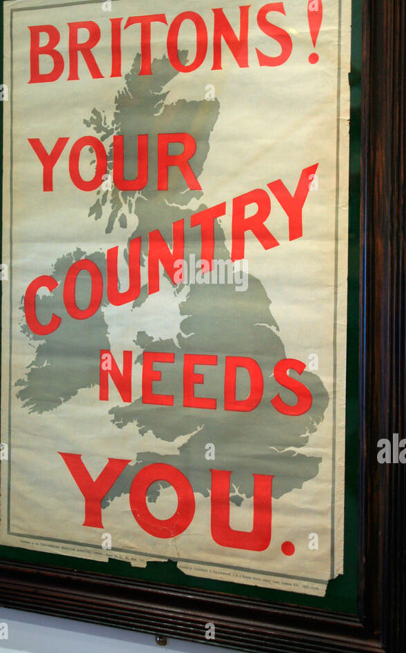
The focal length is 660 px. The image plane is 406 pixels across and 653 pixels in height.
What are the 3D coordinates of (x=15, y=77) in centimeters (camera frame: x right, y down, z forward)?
(-37, -50, 131)

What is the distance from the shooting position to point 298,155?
1.13 meters

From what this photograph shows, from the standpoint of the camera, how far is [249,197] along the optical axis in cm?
116

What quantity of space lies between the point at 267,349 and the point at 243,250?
0.59 feet

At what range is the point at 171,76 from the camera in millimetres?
1199

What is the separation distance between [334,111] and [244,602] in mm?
864

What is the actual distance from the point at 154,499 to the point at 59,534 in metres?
0.22

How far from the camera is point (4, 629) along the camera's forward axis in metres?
1.39

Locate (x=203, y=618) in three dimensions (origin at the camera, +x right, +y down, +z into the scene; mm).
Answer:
(1, 520, 1206)

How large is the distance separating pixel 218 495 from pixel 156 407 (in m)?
0.19

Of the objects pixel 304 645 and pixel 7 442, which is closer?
pixel 304 645

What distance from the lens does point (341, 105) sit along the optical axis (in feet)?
3.63

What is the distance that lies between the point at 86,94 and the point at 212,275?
0.43 m

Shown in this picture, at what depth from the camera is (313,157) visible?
112 centimetres

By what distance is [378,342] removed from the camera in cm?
110

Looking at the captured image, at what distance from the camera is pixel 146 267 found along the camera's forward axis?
1.23 metres

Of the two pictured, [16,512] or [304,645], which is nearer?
[304,645]

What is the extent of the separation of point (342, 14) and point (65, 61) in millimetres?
528

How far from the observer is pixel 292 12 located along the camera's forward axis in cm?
112

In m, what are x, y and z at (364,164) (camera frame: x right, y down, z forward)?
(0.27, -0.27, 1.09)
